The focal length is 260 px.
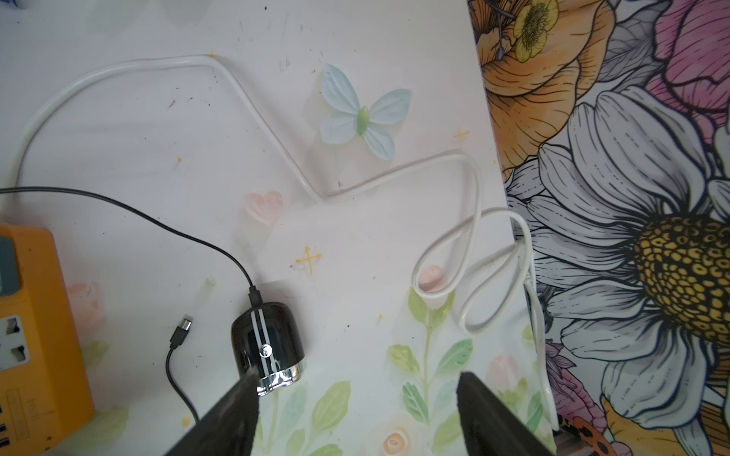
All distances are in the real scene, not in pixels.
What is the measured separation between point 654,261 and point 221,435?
0.354m

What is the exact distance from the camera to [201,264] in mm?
243

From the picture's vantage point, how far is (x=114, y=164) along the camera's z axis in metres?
0.232

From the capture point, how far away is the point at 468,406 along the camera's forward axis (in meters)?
0.085

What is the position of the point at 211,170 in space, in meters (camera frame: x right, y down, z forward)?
(-0.144, -0.063, 0.250)

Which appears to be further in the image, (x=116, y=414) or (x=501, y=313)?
(x=501, y=313)

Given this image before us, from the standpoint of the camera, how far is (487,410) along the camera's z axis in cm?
7.3

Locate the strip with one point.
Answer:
[39, 316]

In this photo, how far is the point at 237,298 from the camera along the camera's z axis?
0.812 feet

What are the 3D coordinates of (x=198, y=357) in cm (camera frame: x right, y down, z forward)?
(-14.8, 10.2, 23.7)

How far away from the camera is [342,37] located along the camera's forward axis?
11.33 inches

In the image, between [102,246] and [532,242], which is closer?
[102,246]

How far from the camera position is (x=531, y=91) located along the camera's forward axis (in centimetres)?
31.5

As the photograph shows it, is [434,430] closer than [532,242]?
Yes

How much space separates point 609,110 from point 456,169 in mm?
144

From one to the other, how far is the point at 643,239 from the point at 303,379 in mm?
350

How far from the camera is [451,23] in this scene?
31.9cm

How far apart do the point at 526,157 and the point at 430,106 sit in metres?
0.147
